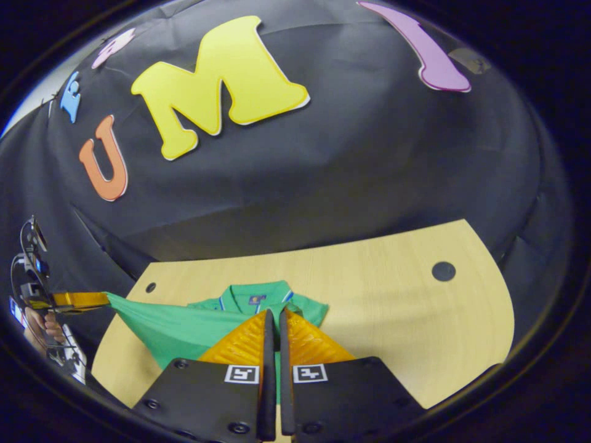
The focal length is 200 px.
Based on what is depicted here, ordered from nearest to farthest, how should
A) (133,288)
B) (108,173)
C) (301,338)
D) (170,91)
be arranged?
(301,338)
(170,91)
(108,173)
(133,288)

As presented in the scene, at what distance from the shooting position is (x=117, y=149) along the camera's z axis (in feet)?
1.103

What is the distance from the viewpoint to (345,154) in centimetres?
31.9

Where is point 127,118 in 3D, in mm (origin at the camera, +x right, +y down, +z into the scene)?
(-404, -304, 285)

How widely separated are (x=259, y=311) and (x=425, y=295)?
0.328 meters

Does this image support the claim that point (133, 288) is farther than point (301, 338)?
Yes

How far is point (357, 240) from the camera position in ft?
1.531

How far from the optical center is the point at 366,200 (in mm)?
380

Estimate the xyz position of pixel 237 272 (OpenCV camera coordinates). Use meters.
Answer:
(-0.148, 0.153, 0.485)

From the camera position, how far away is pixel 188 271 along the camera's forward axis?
21.30 inches

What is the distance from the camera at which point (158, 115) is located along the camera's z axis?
288 millimetres

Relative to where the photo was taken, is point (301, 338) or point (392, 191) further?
point (392, 191)

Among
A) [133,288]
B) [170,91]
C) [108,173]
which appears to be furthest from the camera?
[133,288]

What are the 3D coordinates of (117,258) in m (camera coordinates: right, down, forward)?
(-0.835, 0.197, 0.632)

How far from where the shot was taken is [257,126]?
302 millimetres

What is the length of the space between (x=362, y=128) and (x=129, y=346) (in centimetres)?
81.1

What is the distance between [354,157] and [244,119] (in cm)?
20.7

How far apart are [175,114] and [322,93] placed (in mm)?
288

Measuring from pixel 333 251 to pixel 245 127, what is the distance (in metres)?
0.359

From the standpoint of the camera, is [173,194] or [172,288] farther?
[172,288]

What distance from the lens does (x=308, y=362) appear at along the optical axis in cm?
7.1

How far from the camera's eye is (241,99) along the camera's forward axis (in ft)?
0.888

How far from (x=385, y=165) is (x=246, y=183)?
0.269 m
